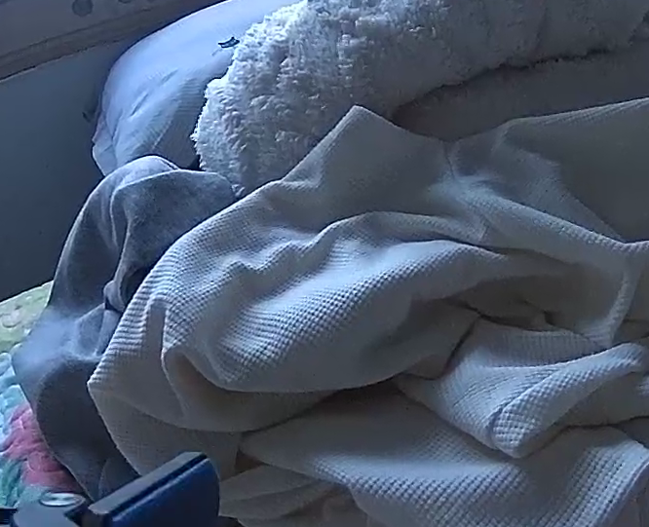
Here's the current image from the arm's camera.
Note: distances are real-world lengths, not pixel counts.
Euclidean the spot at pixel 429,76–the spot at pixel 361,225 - 9.8 centimeters
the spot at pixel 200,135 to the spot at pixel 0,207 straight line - 66.9 centimeters
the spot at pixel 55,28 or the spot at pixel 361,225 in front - the spot at pixel 361,225
